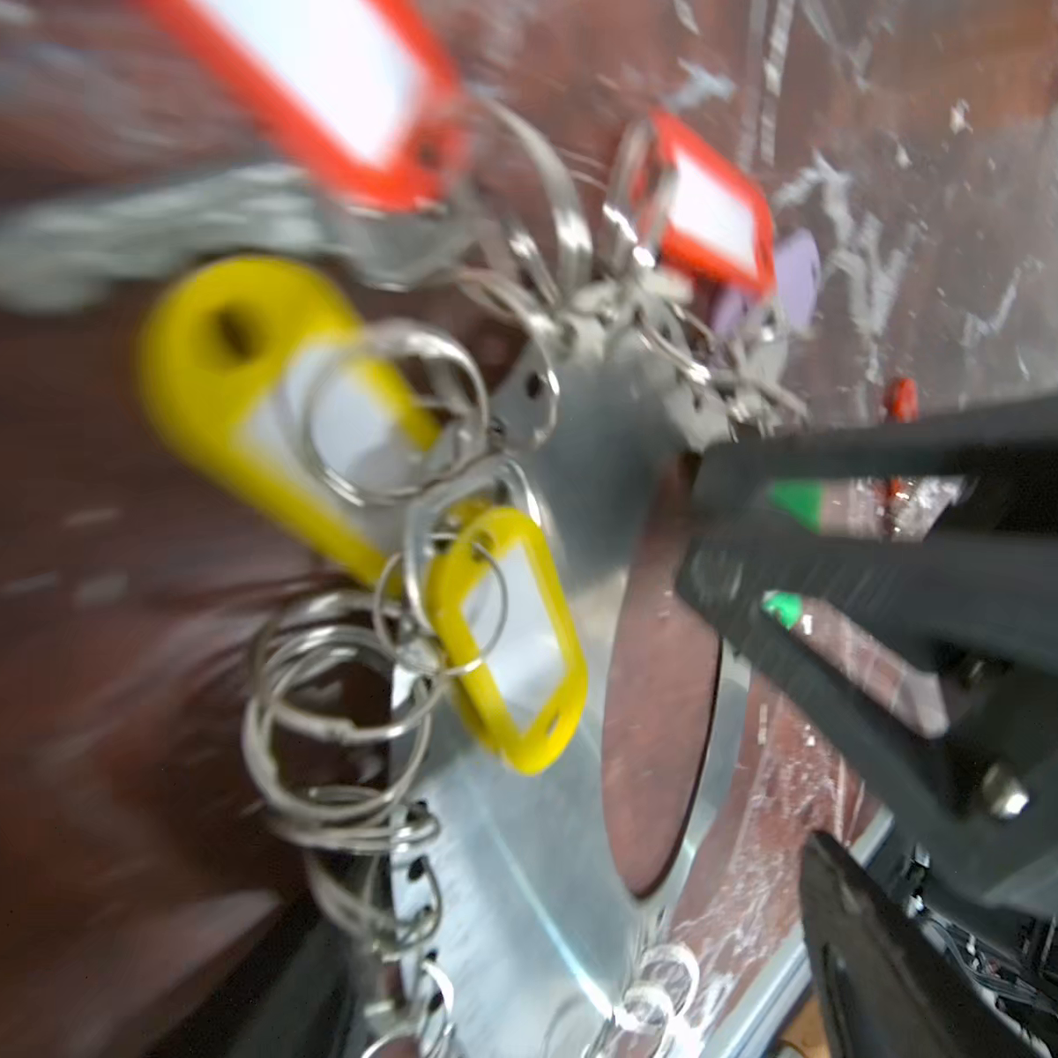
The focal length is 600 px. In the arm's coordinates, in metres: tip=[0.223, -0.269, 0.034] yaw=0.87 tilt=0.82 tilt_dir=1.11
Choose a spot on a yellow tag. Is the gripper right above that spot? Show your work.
Yellow tag: pixel (530, 681)
Spot straight below the gripper: (490, 794)
Gap right in the picture ≈ 0.003 m
Gap up in the picture ≈ 0.024 m
Picture right, in the arm's axes = (cos(yaw), sin(yaw)) = (cos(0.87), sin(0.87)) = (0.645, 0.764)
Picture up, in the arm's axes = (-sin(yaw), cos(yaw)) = (-0.764, 0.645)
Move = gap right × picture right + gap up × picture up = 0.003 × (0.645, 0.764) + 0.024 × (-0.764, 0.645) = (-0.016, 0.018) m
New position = tip + move = (0.223, -0.269) + (-0.016, 0.018) = (0.207, -0.251) m
Length of the move = √((-0.016)² + 0.018²) = 0.024 m
Lined up (within 0.02 m)? 0.024 ≥ 0.02, so no
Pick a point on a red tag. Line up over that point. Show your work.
Red tag: pixel (341, 71)
Spot straight below the gripper: (490, 794)
Gap right in the picture ≈ -0.016 m
Gap up in the picture ≈ 0.103 m
Picture right, in the arm's axes = (cos(yaw), sin(yaw)) = (cos(0.87), sin(0.87)) = (0.645, 0.764)
Picture up, in the arm's axes = (-sin(yaw), cos(yaw)) = (-0.764, 0.645)
Move = gap right × picture right + gap up × picture up = -0.016 × (0.645, 0.764) + 0.103 × (-0.764, 0.645) = (-0.089, 0.054) m
New position = tip + move = (0.223, -0.269) + (-0.089, 0.054) = (0.134, -0.215) m
Length of the move = √((-0.089)² + 0.054²) = 0.104 m
Already lined up (within 0.02 m)? 0.104 ≥ 0.02, so no
